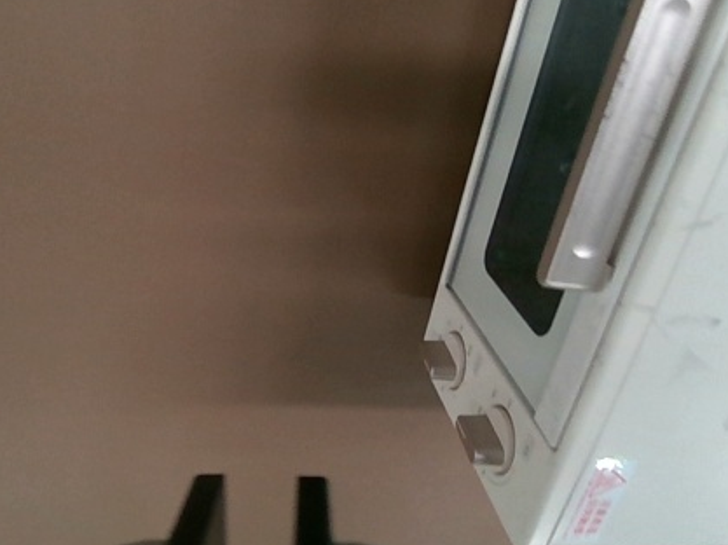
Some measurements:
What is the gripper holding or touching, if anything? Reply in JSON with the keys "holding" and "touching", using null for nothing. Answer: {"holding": null, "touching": null}
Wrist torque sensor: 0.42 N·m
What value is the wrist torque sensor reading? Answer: The wrist torque sensor reads 0.42 N·m.
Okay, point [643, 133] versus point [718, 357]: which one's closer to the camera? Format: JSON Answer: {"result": "point [643, 133]"}
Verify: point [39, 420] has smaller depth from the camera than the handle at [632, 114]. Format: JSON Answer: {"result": false}
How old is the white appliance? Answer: Can't tell from the photo.
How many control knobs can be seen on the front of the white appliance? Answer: Two control knobs can be seen.
